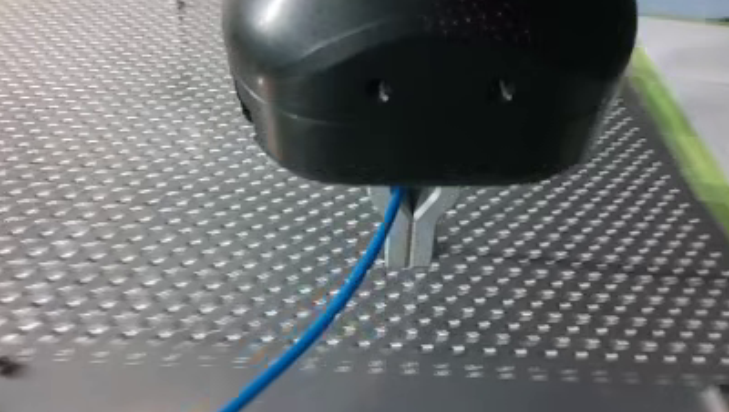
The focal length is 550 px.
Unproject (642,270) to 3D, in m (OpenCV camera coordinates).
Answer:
(0.209, 0.049, 0.416)

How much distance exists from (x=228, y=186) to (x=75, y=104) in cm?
18.5

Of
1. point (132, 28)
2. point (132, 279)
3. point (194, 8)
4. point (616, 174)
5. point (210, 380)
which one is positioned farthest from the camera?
point (194, 8)

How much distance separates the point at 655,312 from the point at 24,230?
44.3 cm

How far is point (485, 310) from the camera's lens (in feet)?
1.216

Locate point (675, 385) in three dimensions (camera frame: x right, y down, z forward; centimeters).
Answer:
(19.3, 11.2, 34.0)

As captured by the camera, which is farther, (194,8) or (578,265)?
(194,8)

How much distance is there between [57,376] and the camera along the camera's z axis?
1.003ft

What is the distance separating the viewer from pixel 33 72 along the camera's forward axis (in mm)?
549

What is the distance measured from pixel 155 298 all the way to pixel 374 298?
14.1cm

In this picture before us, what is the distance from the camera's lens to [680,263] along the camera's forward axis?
42.6 centimetres

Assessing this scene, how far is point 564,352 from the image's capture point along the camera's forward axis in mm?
351

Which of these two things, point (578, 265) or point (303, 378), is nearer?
point (303, 378)

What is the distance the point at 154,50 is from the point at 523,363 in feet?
1.627

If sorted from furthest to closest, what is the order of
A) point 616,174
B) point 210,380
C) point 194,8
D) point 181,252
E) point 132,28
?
point 194,8 → point 132,28 → point 616,174 → point 181,252 → point 210,380

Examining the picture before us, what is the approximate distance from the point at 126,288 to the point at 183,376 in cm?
7.9

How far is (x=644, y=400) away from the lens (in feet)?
1.084

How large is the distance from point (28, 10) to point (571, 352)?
2.234 ft

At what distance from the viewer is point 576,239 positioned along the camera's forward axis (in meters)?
0.435

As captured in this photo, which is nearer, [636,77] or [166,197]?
[166,197]

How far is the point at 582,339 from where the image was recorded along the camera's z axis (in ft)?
1.180

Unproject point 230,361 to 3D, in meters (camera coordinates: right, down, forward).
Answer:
(-0.079, 0.091, 0.323)

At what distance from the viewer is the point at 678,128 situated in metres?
0.585
